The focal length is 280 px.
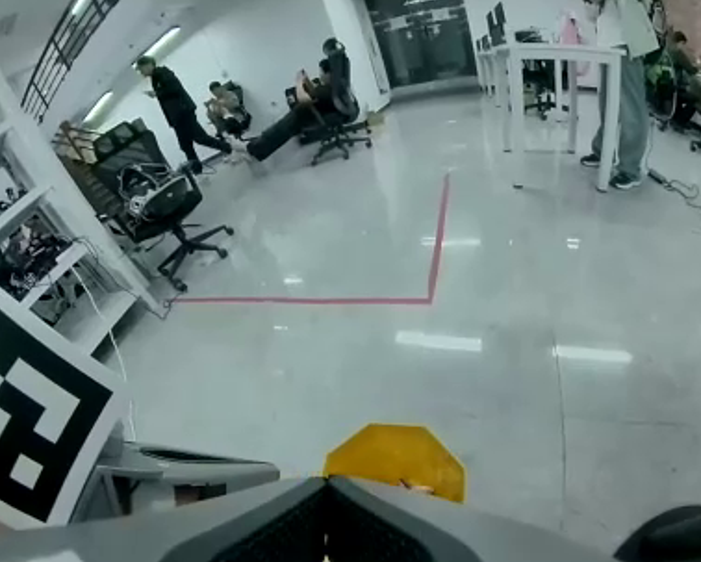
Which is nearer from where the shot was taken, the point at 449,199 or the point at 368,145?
the point at 449,199

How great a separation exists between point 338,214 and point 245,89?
3.75 meters

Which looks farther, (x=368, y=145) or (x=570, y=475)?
(x=368, y=145)

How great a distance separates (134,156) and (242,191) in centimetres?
157.0

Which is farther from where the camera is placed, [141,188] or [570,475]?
[141,188]

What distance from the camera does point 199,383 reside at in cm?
99.0

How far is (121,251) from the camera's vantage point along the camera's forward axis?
181.4 cm

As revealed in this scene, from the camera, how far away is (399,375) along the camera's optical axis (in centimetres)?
79.3

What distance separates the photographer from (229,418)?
2.687ft

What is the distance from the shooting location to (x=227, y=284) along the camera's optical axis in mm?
1542

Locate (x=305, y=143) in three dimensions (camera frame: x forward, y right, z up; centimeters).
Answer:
(436.2, -68.4, 218.4)

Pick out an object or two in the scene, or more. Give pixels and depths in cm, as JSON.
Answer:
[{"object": "bin", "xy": [395, 457], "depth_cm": 46.4}]

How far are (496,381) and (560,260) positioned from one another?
629mm

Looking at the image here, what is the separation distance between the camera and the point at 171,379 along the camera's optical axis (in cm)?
105.2

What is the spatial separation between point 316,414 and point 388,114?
5166mm

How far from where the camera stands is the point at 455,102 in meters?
4.36

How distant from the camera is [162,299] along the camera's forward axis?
1708 mm

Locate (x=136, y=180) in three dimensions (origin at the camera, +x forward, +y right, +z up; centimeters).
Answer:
(168.6, -146.9, 77.3)
